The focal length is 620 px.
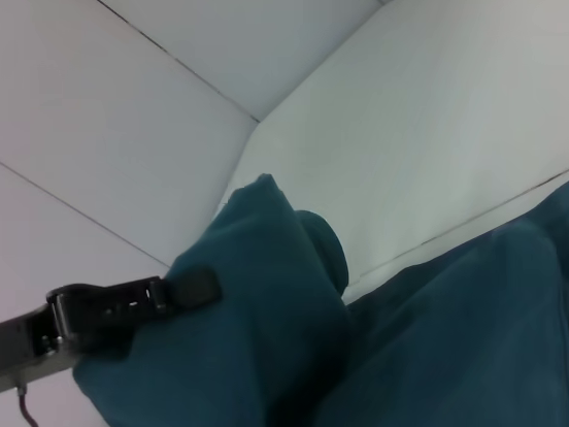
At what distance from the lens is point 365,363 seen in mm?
453

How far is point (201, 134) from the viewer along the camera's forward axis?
1237 millimetres

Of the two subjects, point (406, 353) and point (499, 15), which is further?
point (499, 15)

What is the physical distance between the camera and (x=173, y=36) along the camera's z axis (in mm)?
1207

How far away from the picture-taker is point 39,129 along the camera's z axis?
1048 millimetres

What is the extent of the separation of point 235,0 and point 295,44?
0.132 meters

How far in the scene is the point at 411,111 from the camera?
687 millimetres

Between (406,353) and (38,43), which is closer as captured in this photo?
(406,353)

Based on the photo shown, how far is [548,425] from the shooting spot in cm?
30.5

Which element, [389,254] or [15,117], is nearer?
[389,254]

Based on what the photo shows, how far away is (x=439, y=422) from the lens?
1.203ft

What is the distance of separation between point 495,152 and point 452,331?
16.8cm

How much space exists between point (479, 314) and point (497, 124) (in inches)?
7.76

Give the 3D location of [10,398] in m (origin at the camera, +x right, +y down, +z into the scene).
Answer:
(-0.380, 0.257, 0.889)

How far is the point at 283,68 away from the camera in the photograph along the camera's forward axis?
3.952ft

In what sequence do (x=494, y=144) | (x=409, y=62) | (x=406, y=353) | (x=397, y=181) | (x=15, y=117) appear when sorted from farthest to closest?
(x=15, y=117) > (x=409, y=62) > (x=397, y=181) > (x=494, y=144) > (x=406, y=353)

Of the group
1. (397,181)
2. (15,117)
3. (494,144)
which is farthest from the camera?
(15,117)

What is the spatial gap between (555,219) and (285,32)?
84.2cm

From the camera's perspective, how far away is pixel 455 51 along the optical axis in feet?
2.257

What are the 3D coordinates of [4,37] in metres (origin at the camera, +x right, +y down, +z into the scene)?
(-0.467, -0.294, 1.062)

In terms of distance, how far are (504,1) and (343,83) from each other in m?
0.356

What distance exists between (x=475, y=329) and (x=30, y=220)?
795mm

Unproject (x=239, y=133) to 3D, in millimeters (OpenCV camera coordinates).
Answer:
(-93, -166, 1295)
